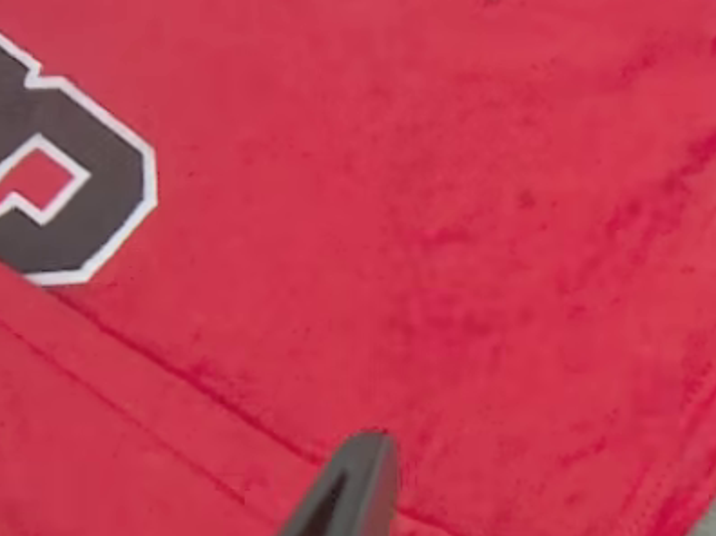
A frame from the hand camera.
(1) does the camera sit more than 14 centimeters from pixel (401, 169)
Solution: yep
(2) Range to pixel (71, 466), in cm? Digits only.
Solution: 20.2
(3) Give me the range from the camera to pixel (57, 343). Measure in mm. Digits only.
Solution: 214
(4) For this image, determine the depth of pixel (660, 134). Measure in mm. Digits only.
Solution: 222
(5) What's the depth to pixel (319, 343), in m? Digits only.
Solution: 0.207
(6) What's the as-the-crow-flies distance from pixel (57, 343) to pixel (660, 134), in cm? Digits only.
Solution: 15.0
